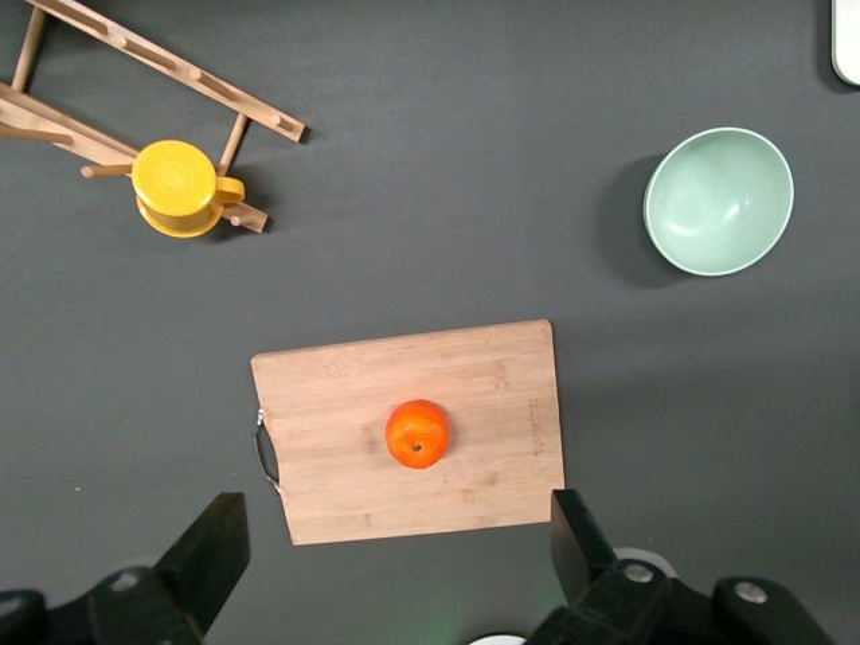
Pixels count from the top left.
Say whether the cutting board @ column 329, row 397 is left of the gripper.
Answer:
yes
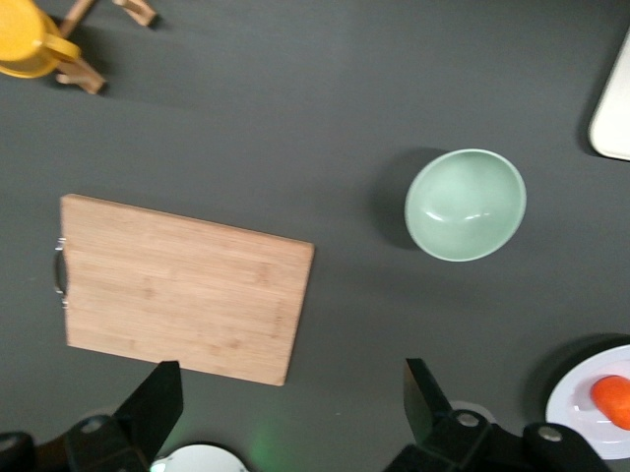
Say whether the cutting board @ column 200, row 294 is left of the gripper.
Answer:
yes
